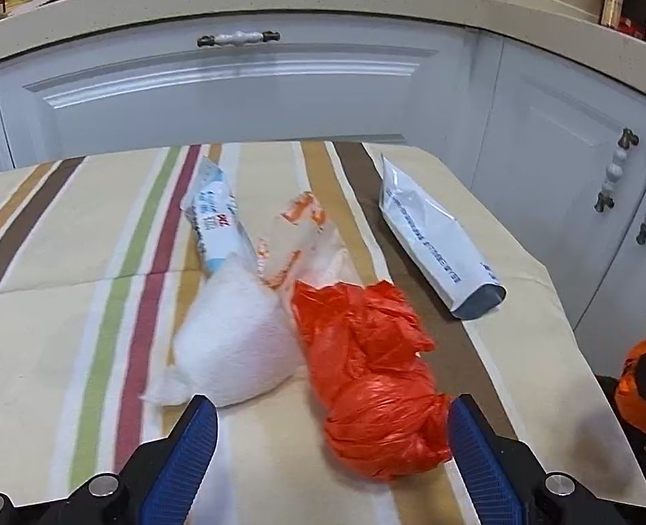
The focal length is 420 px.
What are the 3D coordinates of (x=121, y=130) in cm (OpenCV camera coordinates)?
(-30.3, -20.5, 56.0)

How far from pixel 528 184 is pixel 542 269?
39.9cm

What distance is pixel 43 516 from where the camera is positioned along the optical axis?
6.3 centimetres

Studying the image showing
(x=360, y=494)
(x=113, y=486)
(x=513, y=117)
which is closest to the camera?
(x=113, y=486)

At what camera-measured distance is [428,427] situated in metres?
0.127

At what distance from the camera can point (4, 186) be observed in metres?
0.331

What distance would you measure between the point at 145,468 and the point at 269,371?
0.084 metres

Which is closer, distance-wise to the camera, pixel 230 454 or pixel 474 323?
pixel 230 454

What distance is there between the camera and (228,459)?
0.143m

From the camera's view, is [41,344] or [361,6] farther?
[361,6]

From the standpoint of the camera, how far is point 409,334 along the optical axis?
13.4cm

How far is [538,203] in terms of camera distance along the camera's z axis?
58.3 centimetres

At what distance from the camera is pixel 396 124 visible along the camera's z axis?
2.307ft

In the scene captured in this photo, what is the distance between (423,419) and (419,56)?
654mm

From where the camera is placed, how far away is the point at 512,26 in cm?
52.6

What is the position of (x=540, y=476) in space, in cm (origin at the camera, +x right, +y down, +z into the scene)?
(4.8, 4.6, 7.3)

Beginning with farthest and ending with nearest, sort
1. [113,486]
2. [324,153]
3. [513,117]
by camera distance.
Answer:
[513,117] → [324,153] → [113,486]

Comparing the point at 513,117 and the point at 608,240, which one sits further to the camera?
the point at 513,117

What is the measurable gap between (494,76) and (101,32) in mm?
616

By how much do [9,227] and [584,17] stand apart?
1.064 meters

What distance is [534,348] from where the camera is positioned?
194 millimetres

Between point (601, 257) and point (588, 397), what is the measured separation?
1.303ft

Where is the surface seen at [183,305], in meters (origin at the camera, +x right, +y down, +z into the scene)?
(-0.073, 0.021, 0.209)
